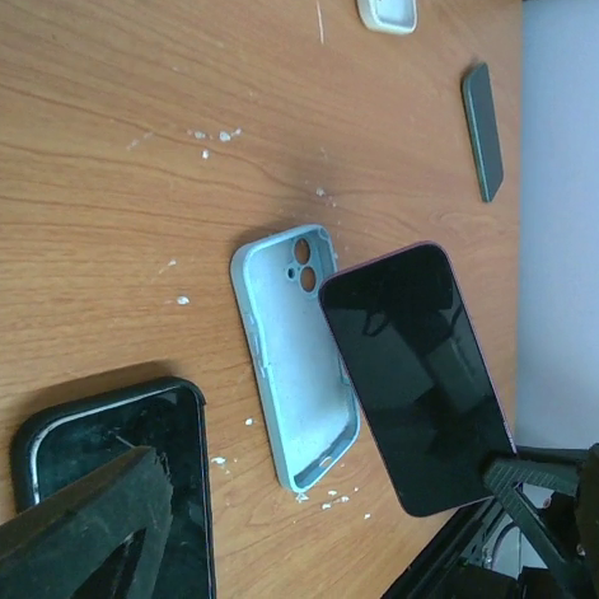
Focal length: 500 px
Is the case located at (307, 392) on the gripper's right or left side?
left
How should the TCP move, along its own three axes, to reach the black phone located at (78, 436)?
left by 107 mm, down by 50 mm, forward by 68 mm
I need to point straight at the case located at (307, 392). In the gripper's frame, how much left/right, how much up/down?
left by 40 mm, down by 111 mm
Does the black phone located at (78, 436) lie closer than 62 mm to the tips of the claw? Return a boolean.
false
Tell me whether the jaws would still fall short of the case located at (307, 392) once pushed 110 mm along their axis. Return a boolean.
true
